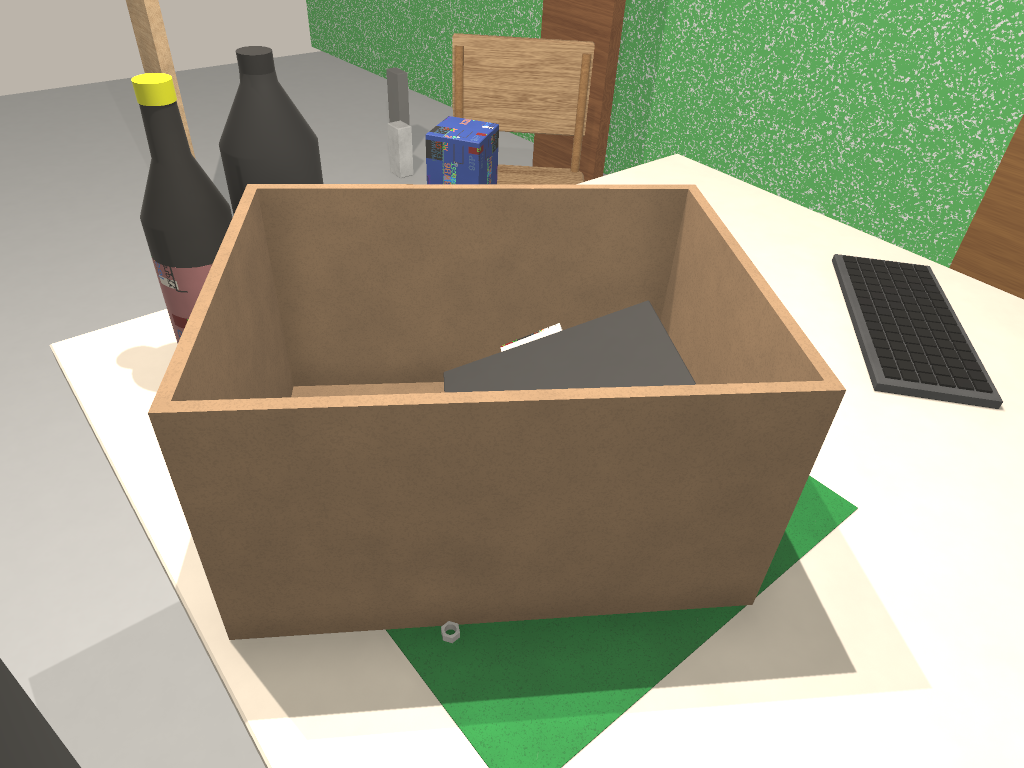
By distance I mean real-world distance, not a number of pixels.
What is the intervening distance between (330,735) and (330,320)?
376mm

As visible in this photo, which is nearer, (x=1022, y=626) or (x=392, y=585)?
(x=392, y=585)

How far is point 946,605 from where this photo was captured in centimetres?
57.9

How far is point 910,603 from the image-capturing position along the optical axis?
579 mm

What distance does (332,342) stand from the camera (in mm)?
719

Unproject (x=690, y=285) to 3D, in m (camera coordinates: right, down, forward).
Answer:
(0.163, -0.090, 0.657)

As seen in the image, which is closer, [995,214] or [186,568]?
[186,568]

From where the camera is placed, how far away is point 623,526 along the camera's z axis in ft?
1.609

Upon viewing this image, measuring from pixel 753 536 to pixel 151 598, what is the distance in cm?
146.6

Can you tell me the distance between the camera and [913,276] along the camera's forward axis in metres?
0.971

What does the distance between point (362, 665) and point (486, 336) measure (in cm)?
34.2

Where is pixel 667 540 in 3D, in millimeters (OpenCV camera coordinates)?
(109, 110, 505)

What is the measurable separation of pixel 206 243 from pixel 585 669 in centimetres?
47.6

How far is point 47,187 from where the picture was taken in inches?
122.69

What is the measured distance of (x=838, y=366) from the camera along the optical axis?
2.717ft

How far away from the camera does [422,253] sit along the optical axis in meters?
0.667

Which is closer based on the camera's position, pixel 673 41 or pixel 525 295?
pixel 525 295
